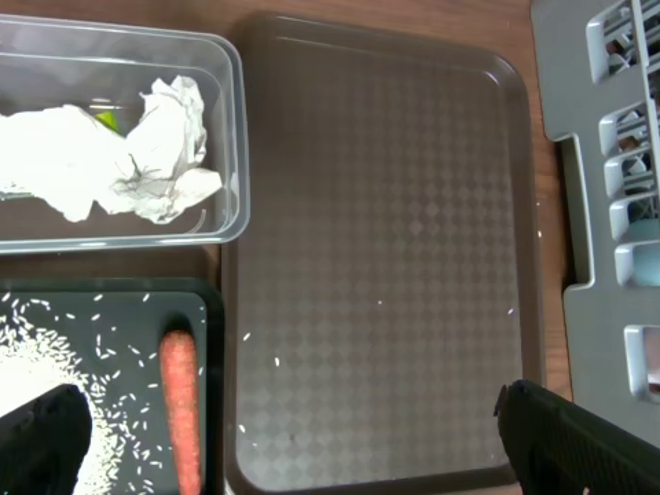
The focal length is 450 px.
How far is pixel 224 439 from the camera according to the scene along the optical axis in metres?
0.340

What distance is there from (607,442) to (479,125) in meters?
0.434

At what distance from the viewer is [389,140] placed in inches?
16.69

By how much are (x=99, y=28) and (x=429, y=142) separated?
29.9 centimetres

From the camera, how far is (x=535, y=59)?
0.497 metres

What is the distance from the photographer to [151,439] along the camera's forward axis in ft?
1.056

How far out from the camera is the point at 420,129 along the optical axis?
0.437m

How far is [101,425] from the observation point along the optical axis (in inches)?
12.21

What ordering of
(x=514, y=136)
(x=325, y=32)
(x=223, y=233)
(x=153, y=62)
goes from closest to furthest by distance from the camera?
(x=223, y=233) → (x=153, y=62) → (x=325, y=32) → (x=514, y=136)

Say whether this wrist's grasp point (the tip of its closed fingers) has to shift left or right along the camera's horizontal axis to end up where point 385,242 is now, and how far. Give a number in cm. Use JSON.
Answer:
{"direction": "right", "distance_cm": 5.9}

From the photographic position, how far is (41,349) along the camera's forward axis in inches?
11.87

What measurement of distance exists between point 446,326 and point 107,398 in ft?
0.961

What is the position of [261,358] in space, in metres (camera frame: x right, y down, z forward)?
(-0.056, 0.090, 0.358)

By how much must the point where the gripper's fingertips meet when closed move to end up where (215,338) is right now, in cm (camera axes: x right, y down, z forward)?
(-8.2, 3.8, 25.2)

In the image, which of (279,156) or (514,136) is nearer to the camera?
(279,156)

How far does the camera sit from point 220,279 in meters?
0.353

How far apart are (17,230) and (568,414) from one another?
1.162ft

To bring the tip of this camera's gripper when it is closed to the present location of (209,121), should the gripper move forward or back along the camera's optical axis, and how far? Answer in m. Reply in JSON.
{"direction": "forward", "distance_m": 0.210}

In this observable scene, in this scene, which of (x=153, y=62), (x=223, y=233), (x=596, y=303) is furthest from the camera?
(x=596, y=303)

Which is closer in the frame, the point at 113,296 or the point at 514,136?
the point at 113,296

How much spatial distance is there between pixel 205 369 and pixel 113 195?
0.148m

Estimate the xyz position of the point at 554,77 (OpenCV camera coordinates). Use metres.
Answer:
(0.229, -0.174, 0.477)

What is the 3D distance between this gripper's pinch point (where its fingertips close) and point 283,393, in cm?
28.2

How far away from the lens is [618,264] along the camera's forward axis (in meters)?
0.423

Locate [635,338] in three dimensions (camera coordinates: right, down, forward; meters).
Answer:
(0.267, 0.080, 0.414)

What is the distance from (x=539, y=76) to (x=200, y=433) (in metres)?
0.484

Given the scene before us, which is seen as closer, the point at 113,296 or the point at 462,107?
the point at 113,296
